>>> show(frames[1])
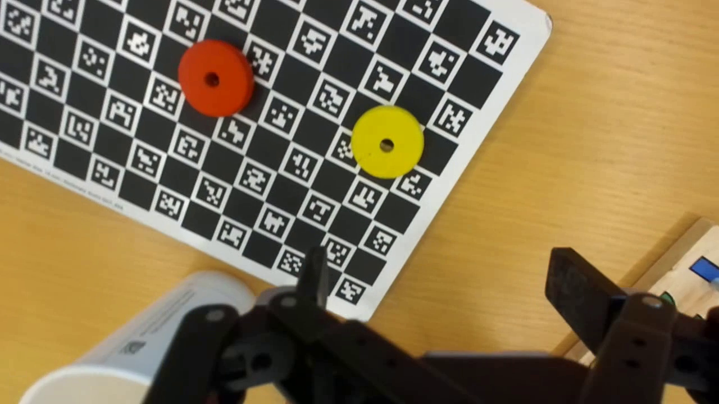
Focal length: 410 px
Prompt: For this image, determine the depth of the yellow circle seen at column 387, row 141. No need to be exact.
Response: The yellow circle seen at column 387, row 141 is at a depth of 21cm.

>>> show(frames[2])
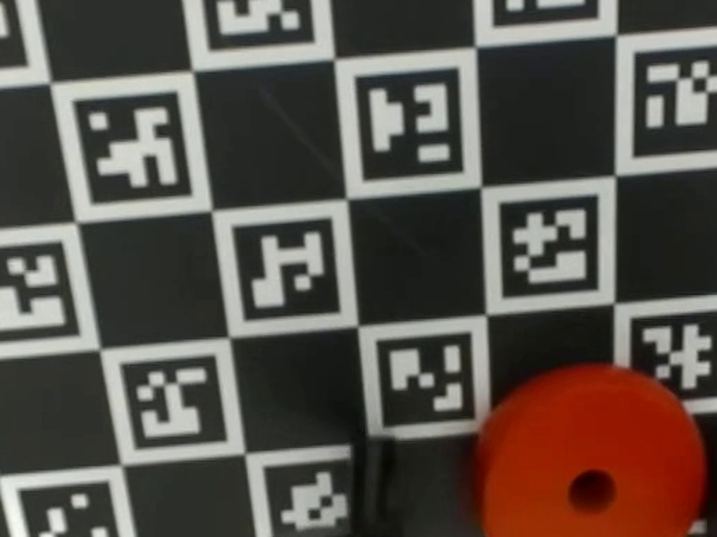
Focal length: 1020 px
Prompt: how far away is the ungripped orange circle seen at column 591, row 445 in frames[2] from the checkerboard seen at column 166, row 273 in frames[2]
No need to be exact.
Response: From the checkerboard seen at column 166, row 273 in frames[2] to the ungripped orange circle seen at column 591, row 445 in frames[2] it is 7cm.

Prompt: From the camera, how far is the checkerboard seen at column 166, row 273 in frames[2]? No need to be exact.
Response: The distance from the camera to the checkerboard seen at column 166, row 273 in frames[2] is 15cm.

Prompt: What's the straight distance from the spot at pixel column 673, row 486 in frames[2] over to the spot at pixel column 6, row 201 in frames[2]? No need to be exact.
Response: Going straight from the spot at pixel column 673, row 486 in frames[2] to the spot at pixel column 6, row 201 in frames[2] covers 11cm.

